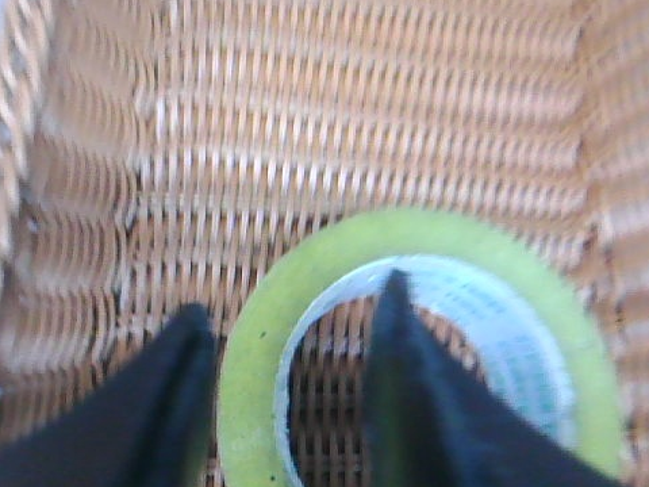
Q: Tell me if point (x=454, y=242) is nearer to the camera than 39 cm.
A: yes
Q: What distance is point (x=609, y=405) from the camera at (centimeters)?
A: 19.0
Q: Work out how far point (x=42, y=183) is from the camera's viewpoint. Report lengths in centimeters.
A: 19.2
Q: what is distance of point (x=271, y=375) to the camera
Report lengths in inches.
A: 7.0
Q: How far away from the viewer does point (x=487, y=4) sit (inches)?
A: 10.9
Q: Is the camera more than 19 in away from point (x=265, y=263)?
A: no
